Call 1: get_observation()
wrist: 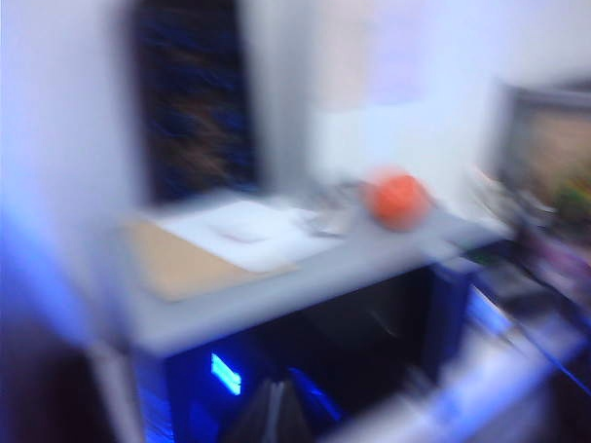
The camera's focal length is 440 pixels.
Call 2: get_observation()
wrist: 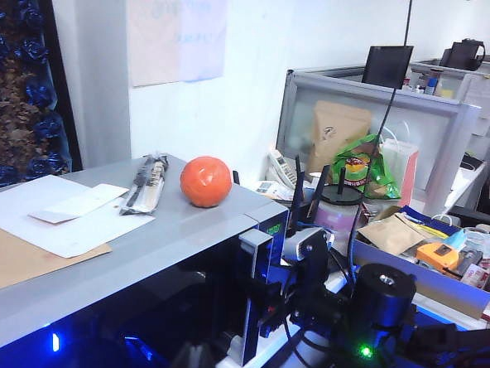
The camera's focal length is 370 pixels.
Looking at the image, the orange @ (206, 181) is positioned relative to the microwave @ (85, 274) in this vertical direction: up.
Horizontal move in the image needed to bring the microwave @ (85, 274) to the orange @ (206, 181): right.
